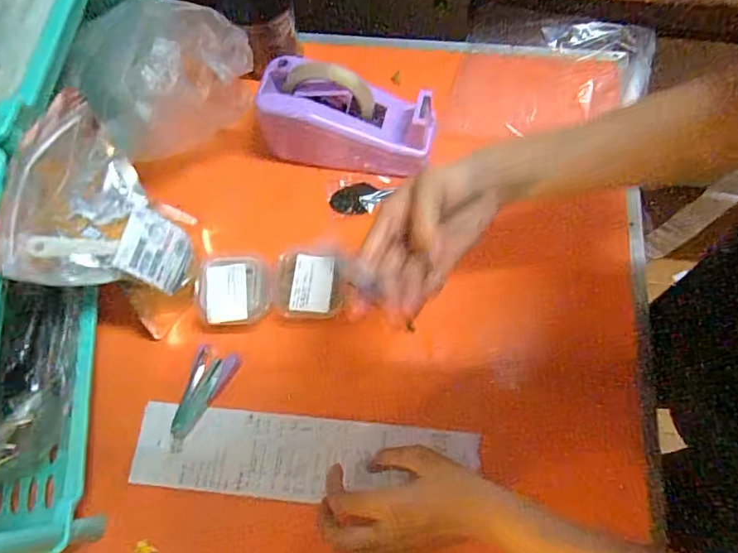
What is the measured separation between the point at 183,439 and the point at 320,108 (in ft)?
1.20

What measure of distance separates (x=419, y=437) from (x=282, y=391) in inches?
5.70

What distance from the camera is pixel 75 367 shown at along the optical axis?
45.7 centimetres

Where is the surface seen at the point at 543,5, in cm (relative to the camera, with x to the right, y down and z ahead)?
(20.4, -31.6, 59.1)

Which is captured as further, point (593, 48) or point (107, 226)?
point (593, 48)

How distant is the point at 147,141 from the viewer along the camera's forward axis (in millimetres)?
504

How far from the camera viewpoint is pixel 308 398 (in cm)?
50.8

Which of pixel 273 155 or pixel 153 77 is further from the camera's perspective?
pixel 273 155

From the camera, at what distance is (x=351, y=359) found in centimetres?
51.5

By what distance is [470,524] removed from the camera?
15.57 inches

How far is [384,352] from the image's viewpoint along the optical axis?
20.43 inches

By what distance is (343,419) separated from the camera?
0.50m

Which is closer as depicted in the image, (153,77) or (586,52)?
(153,77)

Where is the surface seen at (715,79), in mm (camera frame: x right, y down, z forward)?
(255, -145, 373)

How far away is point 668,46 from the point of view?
0.56 metres

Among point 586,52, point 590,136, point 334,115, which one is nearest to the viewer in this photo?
point 590,136

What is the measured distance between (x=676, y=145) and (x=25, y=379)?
0.56 meters

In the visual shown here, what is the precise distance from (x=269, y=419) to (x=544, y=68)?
0.52 m

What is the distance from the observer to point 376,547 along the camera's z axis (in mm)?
402

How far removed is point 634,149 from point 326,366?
1.106ft

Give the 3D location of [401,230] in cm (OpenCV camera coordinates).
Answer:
(2.3, -3.3, 36.4)

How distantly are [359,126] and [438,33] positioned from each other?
204 mm

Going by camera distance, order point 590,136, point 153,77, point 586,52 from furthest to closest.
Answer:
point 586,52
point 153,77
point 590,136
